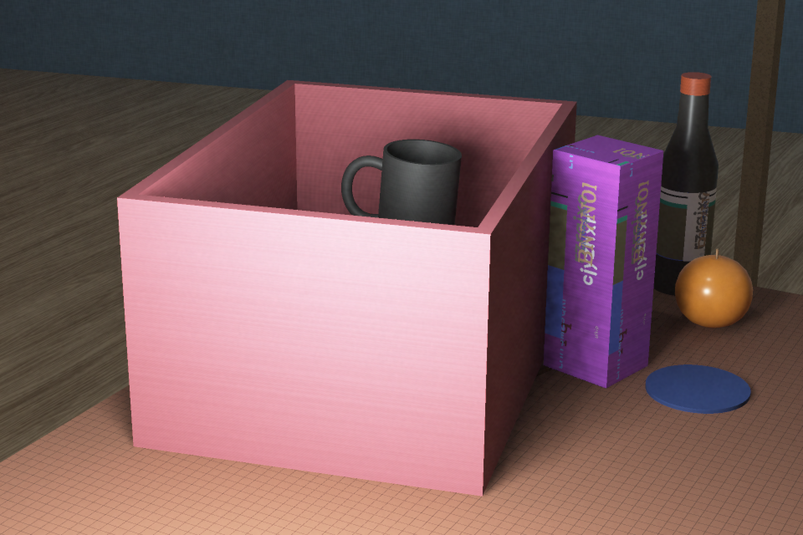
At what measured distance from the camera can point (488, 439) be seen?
1.170 m

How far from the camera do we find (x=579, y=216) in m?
1.324

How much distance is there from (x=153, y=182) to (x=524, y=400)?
1.265 feet

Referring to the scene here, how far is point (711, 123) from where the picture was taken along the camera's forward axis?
493.0cm

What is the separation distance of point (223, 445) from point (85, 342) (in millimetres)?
2108

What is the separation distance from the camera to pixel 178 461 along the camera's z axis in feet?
4.011

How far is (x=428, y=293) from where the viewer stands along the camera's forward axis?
1.123 metres

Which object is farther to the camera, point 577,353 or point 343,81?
point 343,81

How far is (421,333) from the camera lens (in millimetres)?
1137

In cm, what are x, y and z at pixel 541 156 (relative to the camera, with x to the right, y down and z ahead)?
(12.1, -9.6, 128.1)

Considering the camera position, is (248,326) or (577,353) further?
(577,353)

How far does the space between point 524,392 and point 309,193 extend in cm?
36.2

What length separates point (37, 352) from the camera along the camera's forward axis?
3.206 metres

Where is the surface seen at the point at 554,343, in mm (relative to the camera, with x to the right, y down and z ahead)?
(143, 71, 1384)

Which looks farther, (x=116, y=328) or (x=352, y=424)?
(x=116, y=328)

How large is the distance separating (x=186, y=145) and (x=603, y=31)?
142.6 cm

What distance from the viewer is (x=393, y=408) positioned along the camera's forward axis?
116.6 cm

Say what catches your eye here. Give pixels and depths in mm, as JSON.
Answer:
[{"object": "box", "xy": [601, 258], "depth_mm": 1319}, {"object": "coaster", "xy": [698, 389], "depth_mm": 1348}]
